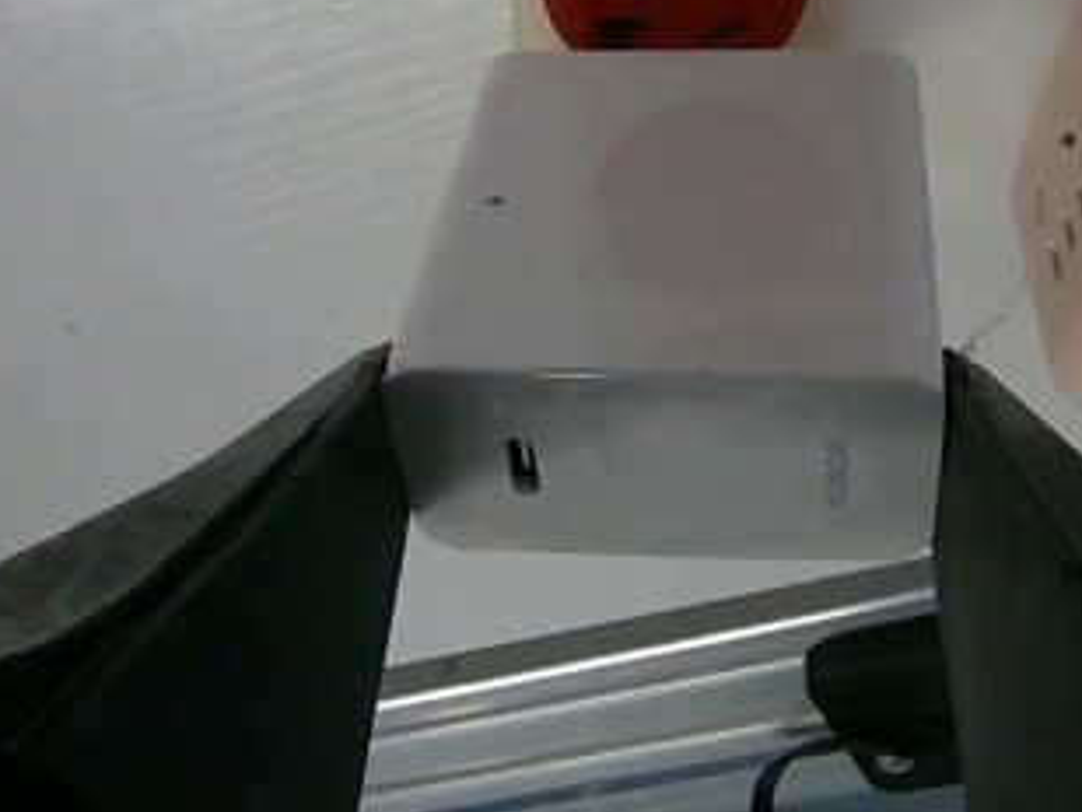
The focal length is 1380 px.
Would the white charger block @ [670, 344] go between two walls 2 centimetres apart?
nope

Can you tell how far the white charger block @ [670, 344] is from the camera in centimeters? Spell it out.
thirteen centimetres

